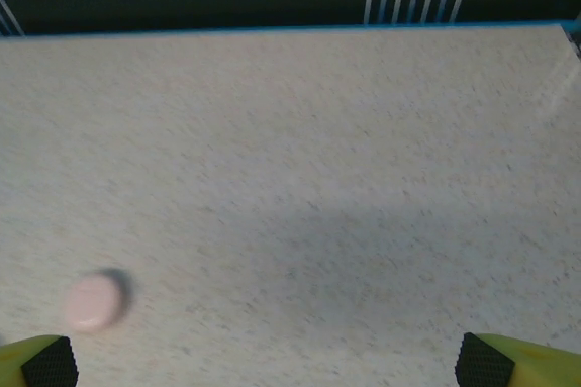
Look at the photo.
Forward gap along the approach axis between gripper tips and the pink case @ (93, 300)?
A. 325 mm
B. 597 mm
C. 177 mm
C.
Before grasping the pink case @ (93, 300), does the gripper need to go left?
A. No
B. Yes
B.
